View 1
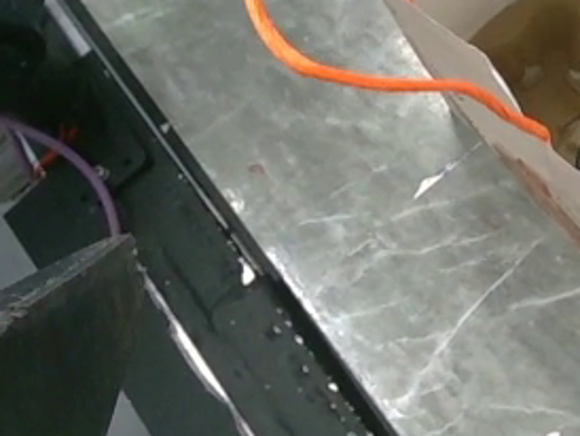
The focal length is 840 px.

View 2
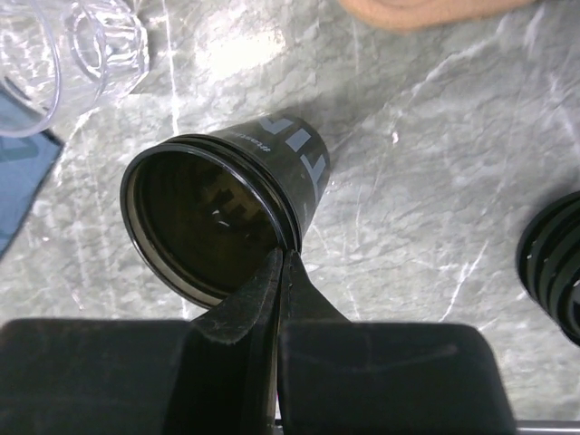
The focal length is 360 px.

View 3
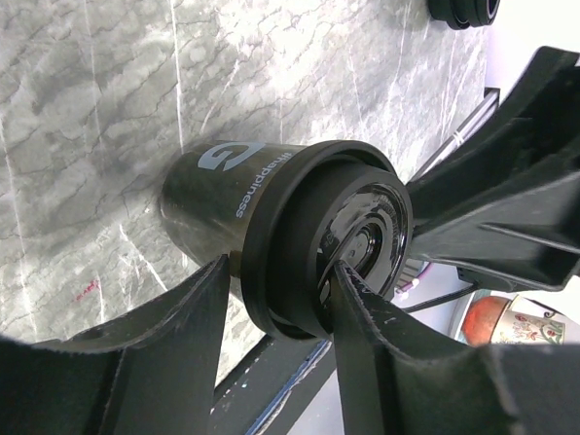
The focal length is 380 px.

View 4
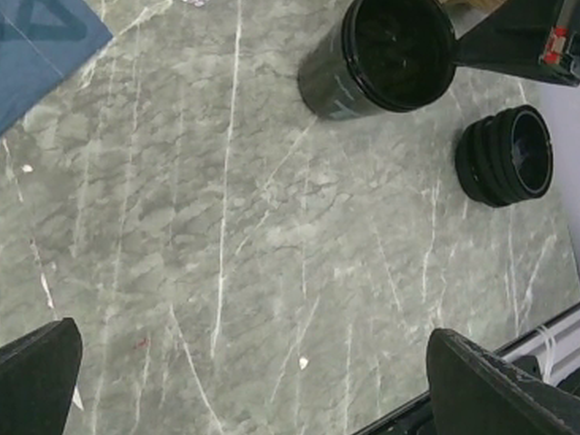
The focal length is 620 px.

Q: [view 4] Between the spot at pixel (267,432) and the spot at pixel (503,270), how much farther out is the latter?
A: 20.3 cm
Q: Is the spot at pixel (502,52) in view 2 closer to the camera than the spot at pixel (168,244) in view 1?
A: yes
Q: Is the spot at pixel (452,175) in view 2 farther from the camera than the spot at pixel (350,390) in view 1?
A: no
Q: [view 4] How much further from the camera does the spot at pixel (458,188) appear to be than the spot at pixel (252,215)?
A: 15.4 cm
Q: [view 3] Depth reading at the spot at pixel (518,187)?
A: 16.6 cm
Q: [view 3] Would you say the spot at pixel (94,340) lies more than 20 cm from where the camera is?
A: no
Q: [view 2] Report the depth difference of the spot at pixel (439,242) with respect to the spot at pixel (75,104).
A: 3.8 cm
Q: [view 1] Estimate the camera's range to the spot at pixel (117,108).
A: 64.5 cm
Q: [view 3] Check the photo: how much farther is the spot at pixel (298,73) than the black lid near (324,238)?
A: 12.0 cm
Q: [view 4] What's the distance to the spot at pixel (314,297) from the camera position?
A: 49.6 cm
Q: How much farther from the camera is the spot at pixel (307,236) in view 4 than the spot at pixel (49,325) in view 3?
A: 32.5 cm
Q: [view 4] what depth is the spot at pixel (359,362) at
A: 51.4 cm
